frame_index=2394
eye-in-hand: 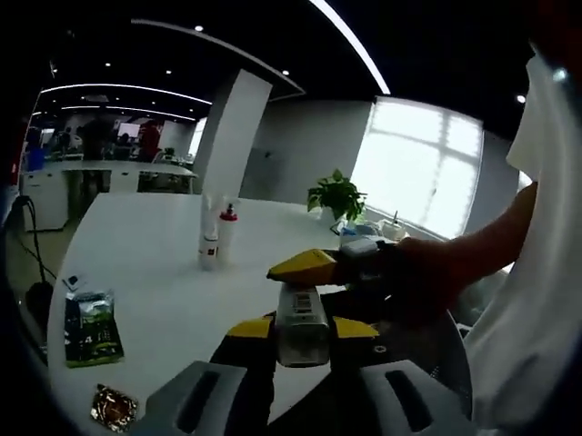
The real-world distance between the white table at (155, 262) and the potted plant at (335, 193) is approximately 1.07 m.
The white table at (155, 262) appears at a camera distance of 0.35 m.
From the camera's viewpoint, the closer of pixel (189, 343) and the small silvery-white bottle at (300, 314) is the small silvery-white bottle at (300, 314).
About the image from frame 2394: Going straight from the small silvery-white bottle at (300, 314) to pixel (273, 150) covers 3.72 m.
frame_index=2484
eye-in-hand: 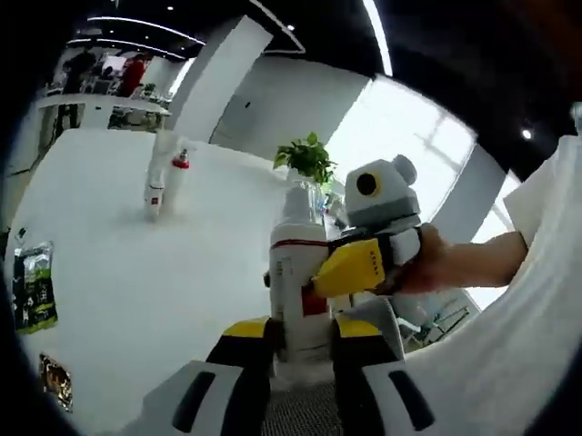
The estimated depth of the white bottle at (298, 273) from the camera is 0.10 m.
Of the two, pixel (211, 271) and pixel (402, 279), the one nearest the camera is pixel (402, 279).
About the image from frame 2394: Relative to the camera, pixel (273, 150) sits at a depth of 3.43 m.
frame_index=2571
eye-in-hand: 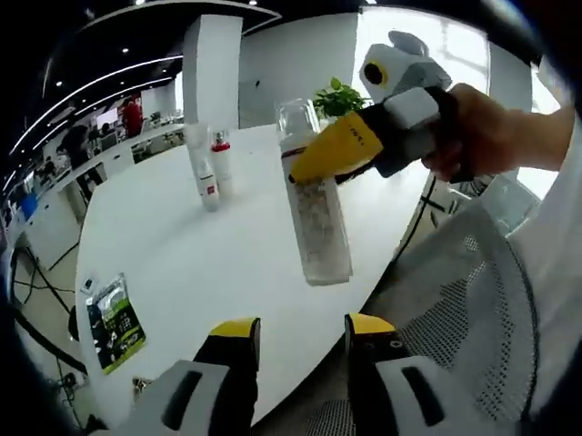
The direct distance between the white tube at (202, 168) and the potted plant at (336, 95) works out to 0.95 m.
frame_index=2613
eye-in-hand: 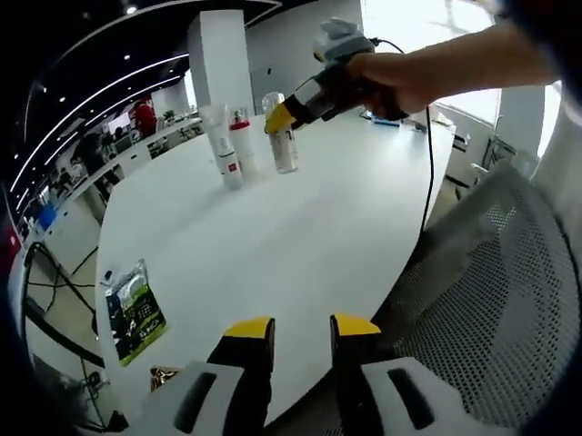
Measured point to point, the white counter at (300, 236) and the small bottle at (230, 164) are 0.21 m apart.
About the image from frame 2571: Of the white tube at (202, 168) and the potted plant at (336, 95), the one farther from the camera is the potted plant.
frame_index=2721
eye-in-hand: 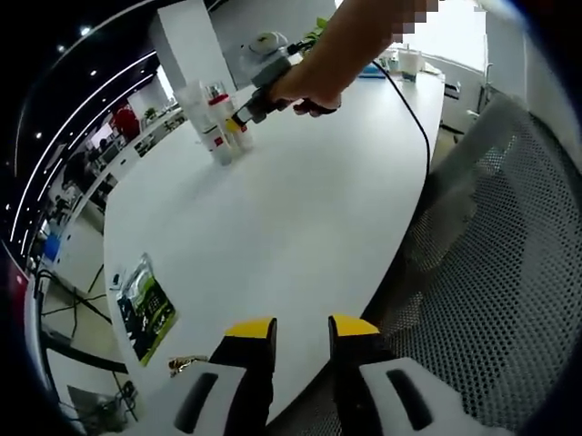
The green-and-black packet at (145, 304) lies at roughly 0.20 m from the camera.
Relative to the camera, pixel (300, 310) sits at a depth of 0.17 m.
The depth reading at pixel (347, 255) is 0.19 m.
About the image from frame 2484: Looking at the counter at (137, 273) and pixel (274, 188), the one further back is pixel (274, 188).
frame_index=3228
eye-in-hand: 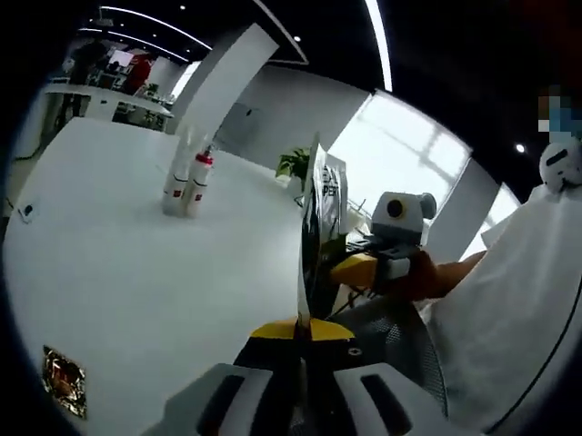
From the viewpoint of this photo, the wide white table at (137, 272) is 0.19 m away.
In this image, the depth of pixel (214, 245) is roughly 0.36 m.
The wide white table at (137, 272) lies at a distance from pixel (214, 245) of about 0.18 m.
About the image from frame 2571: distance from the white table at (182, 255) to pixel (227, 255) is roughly 0.09 m
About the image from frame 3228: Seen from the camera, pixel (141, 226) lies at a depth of 0.25 m.
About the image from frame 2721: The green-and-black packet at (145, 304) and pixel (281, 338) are 0.21 m apart.
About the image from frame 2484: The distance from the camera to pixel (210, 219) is 0.46 m.
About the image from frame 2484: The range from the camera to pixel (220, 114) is 2.37 m.
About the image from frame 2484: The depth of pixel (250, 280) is 0.37 m.
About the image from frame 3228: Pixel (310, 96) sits 2.56 m from the camera.
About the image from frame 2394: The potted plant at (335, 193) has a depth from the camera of 1.21 m.
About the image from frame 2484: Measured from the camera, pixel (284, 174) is 1.53 m away.
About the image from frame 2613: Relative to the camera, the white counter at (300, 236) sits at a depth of 0.27 m.
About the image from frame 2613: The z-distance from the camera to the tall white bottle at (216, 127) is 0.31 m.
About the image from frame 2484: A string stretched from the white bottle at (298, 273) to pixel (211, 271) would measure 0.29 m.
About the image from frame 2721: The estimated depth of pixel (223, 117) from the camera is 0.30 m.
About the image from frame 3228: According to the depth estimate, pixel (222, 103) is 2.22 m from the camera.
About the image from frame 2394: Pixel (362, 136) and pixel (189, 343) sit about 2.98 m from each other.
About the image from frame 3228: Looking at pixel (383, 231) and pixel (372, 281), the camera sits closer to pixel (372, 281).
